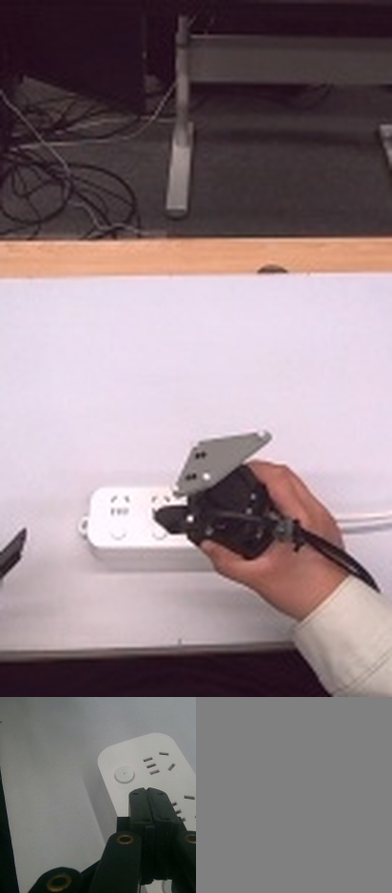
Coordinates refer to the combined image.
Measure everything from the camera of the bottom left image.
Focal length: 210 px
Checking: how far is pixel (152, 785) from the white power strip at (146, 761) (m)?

about 0.023 meters

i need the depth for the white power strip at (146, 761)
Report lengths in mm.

about 161 millimeters

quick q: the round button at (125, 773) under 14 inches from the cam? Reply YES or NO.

YES

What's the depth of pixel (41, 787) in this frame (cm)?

about 20.0 centimeters

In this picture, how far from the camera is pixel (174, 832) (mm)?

about 68 millimeters

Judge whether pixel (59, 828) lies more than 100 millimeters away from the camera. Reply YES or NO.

YES

